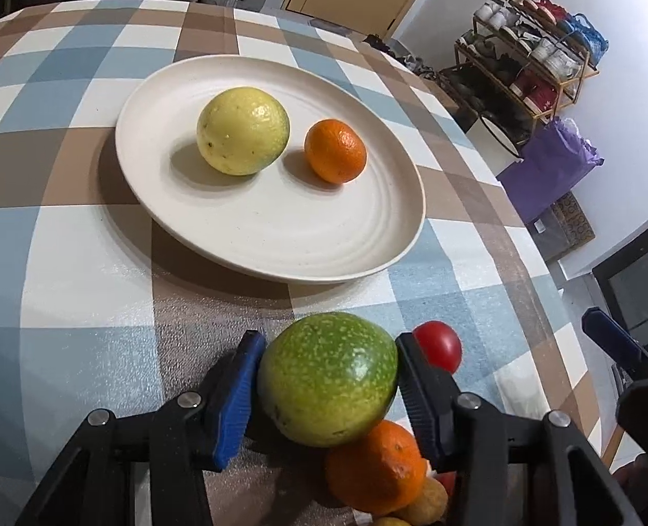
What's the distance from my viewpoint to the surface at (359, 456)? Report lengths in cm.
~12.2 cm.
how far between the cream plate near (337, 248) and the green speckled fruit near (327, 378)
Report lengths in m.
~0.125 m.
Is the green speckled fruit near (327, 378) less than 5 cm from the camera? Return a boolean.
False
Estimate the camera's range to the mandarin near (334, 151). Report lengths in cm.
~22.3 cm.
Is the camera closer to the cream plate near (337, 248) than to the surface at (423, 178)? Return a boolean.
True
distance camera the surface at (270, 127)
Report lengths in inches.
~7.0 in.
